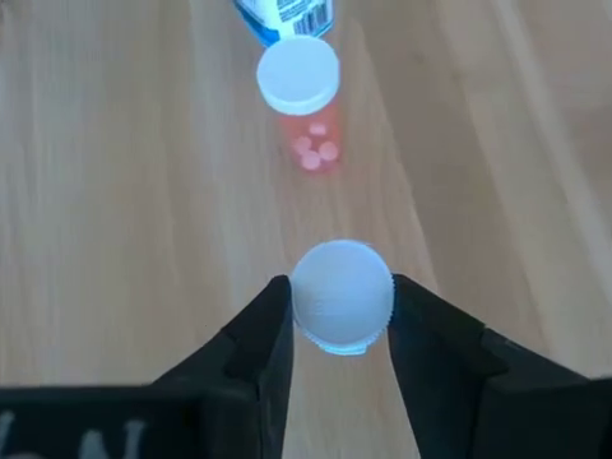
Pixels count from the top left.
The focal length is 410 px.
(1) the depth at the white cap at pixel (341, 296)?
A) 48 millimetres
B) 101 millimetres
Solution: B
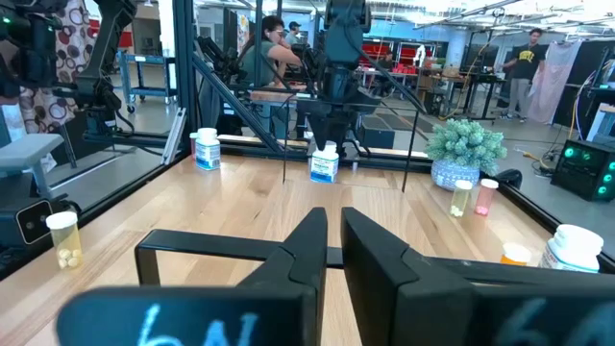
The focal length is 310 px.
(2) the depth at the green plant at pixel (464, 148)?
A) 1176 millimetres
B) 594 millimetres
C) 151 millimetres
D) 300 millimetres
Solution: B
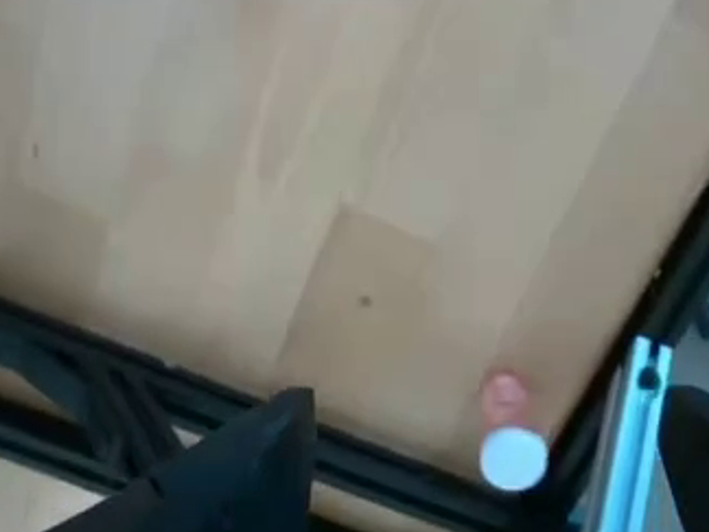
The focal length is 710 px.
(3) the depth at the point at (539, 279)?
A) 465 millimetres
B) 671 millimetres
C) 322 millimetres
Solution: C
